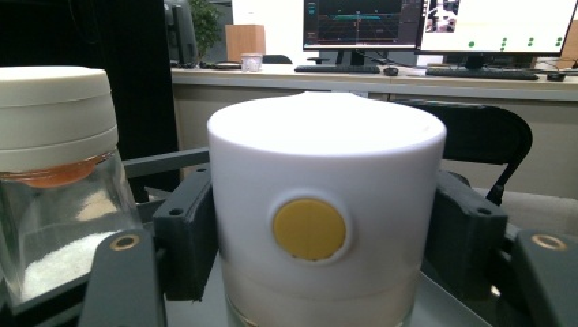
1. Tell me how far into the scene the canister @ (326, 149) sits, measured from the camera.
The depth is 6.0 cm.
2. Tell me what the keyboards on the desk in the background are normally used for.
They are used for typing text and commands into a computer.
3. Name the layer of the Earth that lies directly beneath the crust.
The mantle
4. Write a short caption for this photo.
A gripper holds a white-topped container with a yellow button in an office.
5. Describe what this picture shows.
Dark gripper fingers are around a white-lidded container with a yellow circle on its front, next to a clear jar of white granules, with a desk, monitors and a black chair behind.
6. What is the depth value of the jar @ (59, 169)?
Depth: 13.5 cm.
